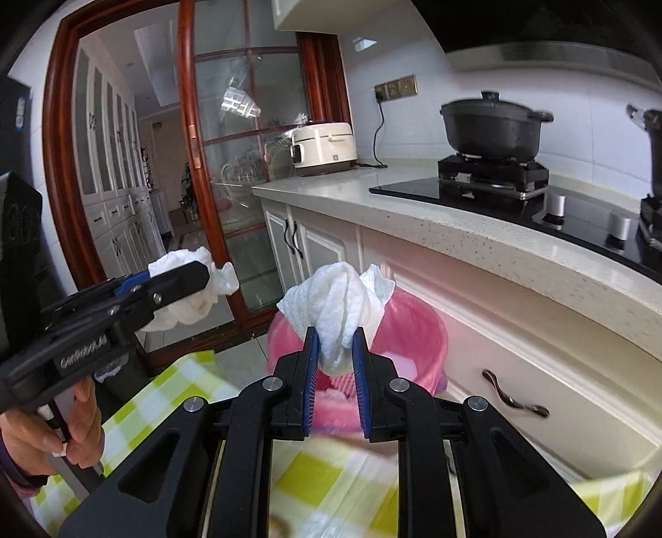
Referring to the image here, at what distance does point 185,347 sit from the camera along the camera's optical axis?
1344mm

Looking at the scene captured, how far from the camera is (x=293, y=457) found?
0.239m

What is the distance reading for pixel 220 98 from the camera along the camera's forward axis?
0.967 metres

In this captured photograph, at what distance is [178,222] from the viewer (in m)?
4.508

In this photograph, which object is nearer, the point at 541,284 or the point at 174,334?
the point at 541,284

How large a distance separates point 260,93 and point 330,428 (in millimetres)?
1433

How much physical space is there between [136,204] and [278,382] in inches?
113.87

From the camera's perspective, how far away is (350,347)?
11.4 centimetres

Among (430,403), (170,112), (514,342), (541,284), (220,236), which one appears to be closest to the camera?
(430,403)

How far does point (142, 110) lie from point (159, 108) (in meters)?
0.398

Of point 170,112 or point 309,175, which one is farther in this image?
point 170,112

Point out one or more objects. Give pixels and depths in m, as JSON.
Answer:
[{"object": "drawer handle", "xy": [511, 401], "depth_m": 0.253}, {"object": "yellow-green checked tablecloth", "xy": [322, 475], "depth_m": 0.215}, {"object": "pink trash bin", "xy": [418, 331], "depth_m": 0.374}]

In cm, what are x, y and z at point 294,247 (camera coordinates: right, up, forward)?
(-13.3, 9.1, 87.3)

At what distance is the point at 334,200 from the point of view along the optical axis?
18.96 inches

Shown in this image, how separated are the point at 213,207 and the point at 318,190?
75.5 cm

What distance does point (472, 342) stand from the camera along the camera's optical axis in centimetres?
32.0

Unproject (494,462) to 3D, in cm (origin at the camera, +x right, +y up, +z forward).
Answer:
(4.2, -4.9, 4.2)

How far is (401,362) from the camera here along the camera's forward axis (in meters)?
0.396
